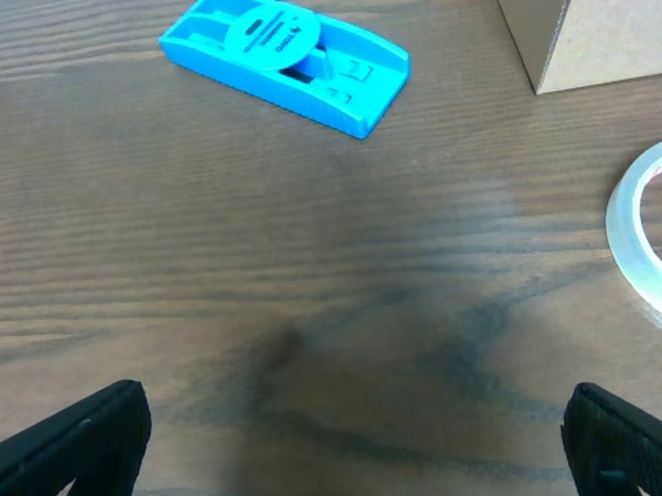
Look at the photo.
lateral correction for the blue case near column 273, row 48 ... left
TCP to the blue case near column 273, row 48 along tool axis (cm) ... 18.8
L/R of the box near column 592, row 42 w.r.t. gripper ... right
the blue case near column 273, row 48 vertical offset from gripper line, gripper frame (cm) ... 6.3 up
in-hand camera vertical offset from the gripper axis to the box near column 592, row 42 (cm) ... 6.7 up
